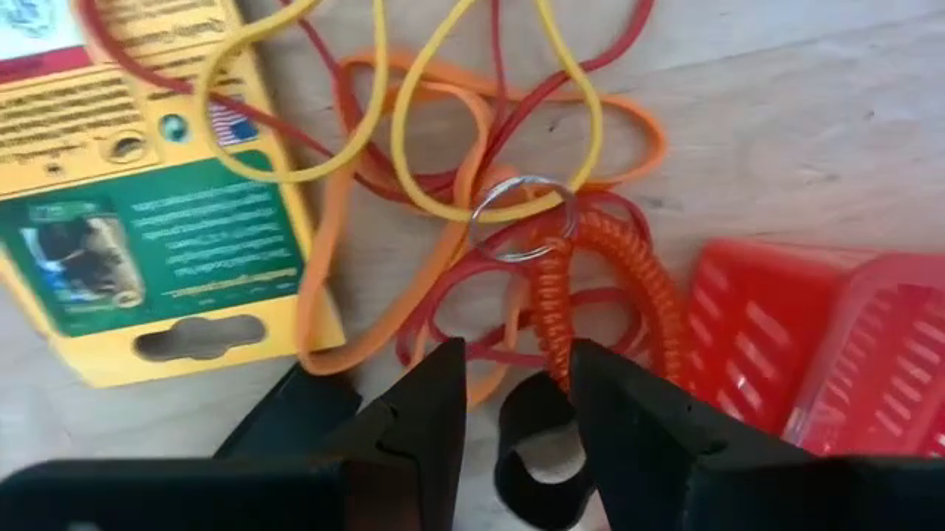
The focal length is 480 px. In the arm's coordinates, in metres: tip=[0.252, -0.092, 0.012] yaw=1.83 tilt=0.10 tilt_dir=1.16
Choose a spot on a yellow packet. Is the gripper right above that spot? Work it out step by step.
Yellow packet: pixel (141, 207)
Going straight down, the gripper lands at: (509, 315)
Offset right in the picture ≈ -0.081 m
Offset up in the picture ≈ 0.033 m
Picture right, in the arm's axes = (cos(yaw), sin(yaw)) = (cos(1.83), sin(1.83)) = (-0.256, 0.967)
Picture up, in the arm's axes = (-sin(yaw), cos(yaw)) = (-0.967, -0.256)
Move = offset right · picture right + offset up · picture up = -0.081 · (-0.256, 0.967) + 0.033 · (-0.967, -0.256) = (-0.011, -0.087) m
New position = tip + move = (0.252, -0.092) + (-0.011, -0.087) = (0.241, -0.179) m
Distance to move = √((-0.011)² + (-0.087)²) = 0.088 m
Lined up (within 0.02 m)? 0.088 ≥ 0.02, so no
